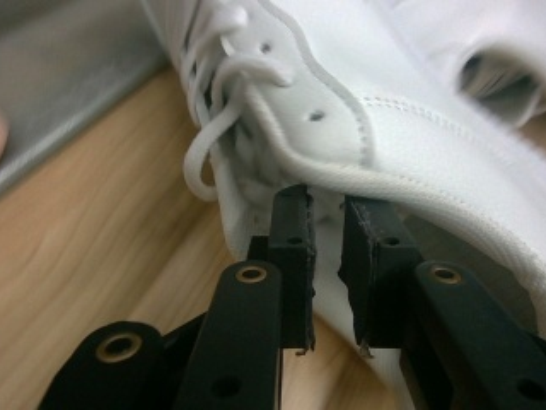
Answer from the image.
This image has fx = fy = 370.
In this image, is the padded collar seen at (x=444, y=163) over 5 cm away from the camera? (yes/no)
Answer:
Yes
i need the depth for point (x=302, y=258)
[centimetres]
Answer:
7.7 cm
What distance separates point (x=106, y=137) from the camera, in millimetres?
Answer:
199 mm
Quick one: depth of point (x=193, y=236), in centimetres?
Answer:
17.9 cm
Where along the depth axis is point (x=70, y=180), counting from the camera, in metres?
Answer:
0.182 m
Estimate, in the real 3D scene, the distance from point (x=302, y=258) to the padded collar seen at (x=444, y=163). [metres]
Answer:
0.052 m
